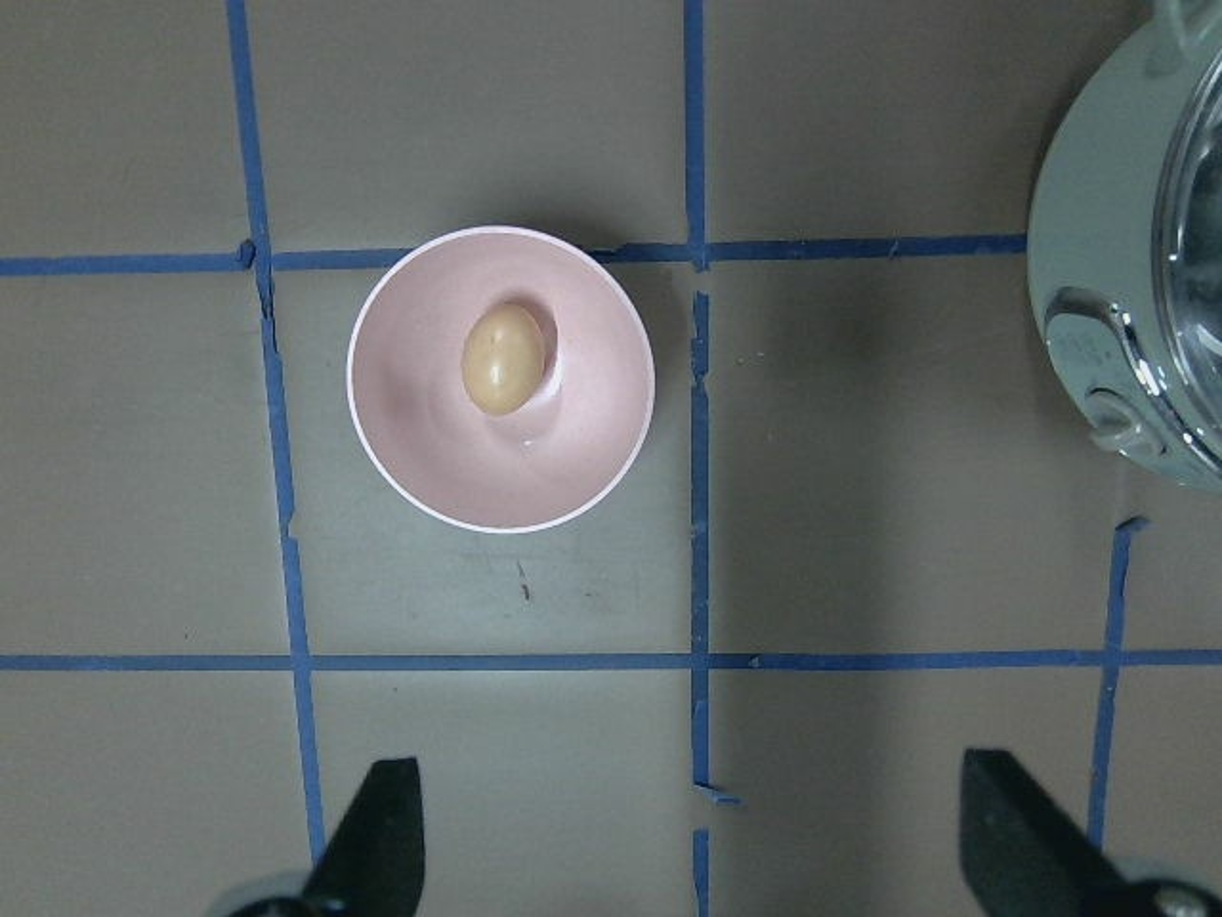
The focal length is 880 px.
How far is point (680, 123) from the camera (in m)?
0.42
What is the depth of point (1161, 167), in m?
0.34
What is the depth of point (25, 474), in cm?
47.4
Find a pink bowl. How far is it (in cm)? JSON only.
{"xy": [527, 469], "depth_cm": 44.7}
